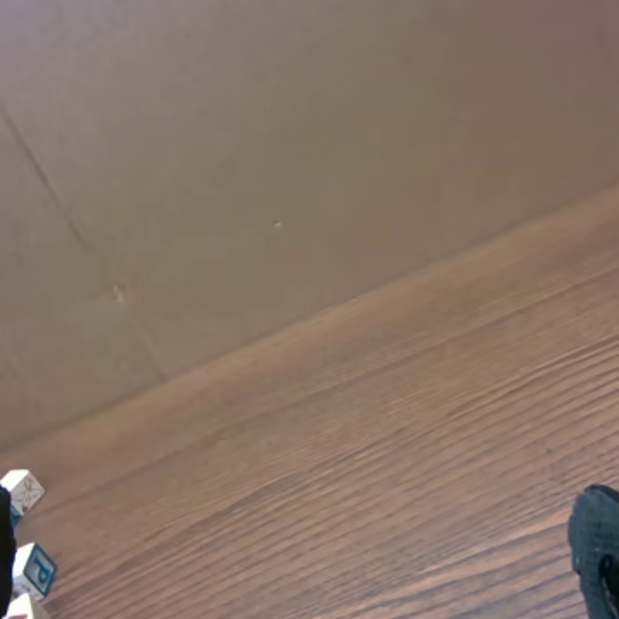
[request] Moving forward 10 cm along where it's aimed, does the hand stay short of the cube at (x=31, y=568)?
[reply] Yes
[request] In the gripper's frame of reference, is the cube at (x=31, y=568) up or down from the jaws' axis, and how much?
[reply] Down: 26.7 cm
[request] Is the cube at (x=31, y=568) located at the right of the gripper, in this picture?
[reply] No
